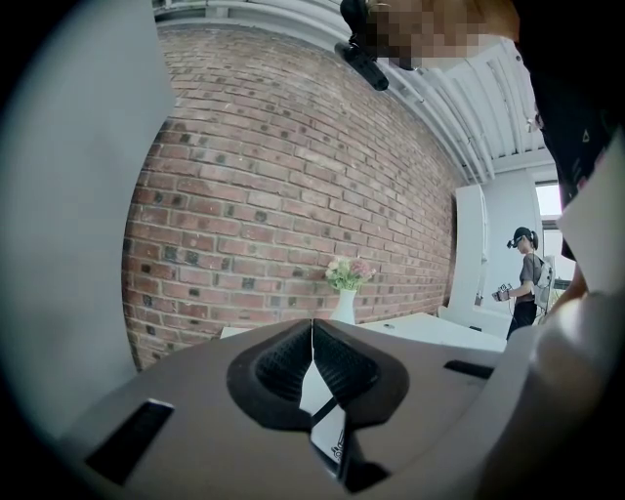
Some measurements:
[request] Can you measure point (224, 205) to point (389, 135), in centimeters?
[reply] 109.1 centimeters
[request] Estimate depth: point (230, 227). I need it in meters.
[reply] 0.466 meters
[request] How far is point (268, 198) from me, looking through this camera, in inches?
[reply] 20.2 inches
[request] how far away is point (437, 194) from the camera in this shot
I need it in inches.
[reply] 43.1 inches
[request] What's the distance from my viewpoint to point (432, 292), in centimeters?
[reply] 106.1 centimeters
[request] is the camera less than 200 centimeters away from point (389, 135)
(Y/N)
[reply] Y
